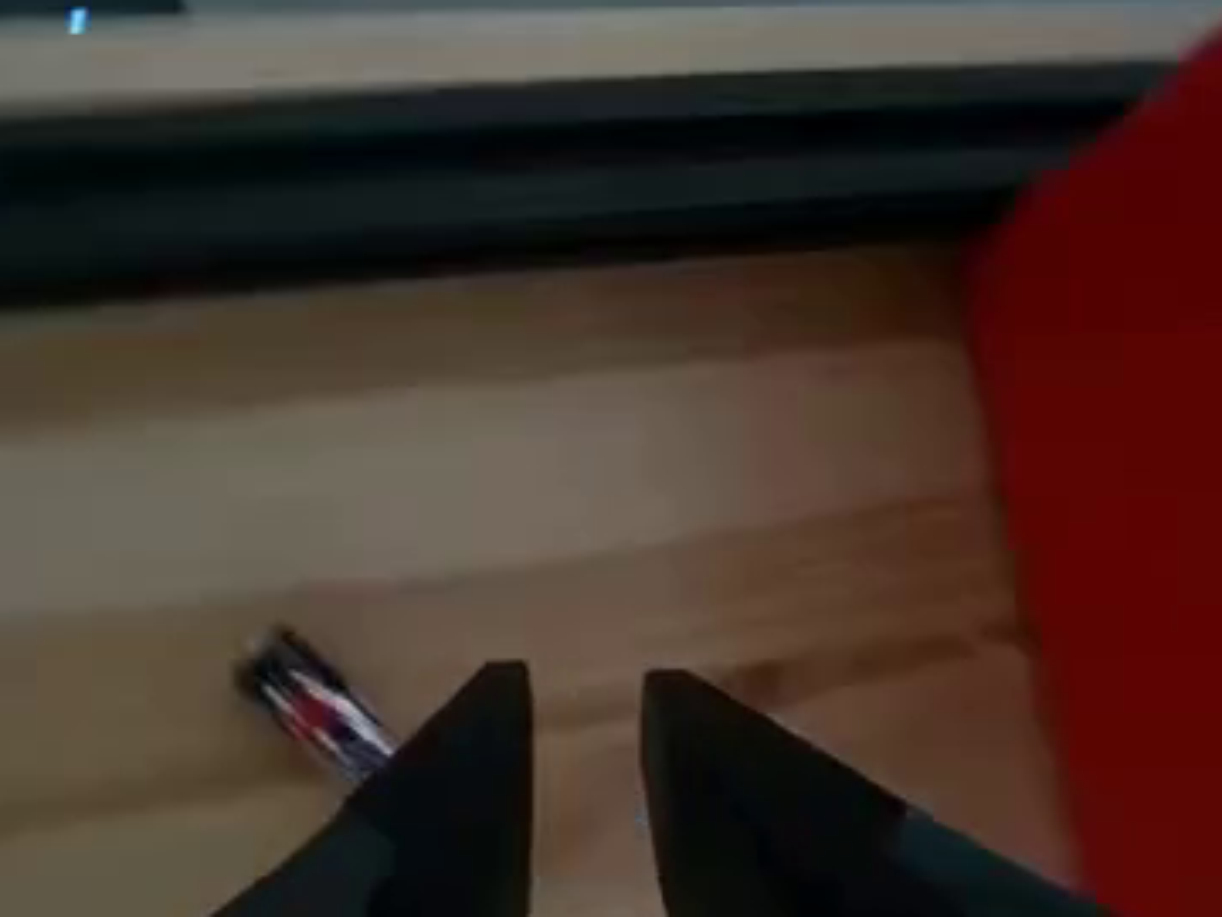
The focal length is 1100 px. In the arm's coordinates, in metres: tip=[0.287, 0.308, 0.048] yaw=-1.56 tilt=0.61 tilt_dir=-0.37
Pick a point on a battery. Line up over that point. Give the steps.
Battery: at (310, 708)
Where the gripper would land: (476, 724)
Offset right in the picture ≈ -0.022 m
Offset up in the picture ≈ 0.002 m
Picture right, in the arm's axes = (cos(yaw), sin(yaw)) = (cos(-1.56), sin(-1.56)) = (0.011, -1.000)
Picture up, in the arm's axes = (-sin(yaw), cos(yaw)) = (1.000, 0.011)
Move = offset right × picture right + offset up × picture up = -0.022 × (0.011, -1.000) + 0.002 × (1.000, 0.011) = (0.002, 0.022) m
Target = tip + move = (0.287, 0.308) + (0.002, 0.022) = (0.289, 0.330) m
Length of the move = √(0.002² + 0.022²) = 0.022 m
Lined up to begin with (within 0.02 m)? 0.022 ≥ 0.02, so no
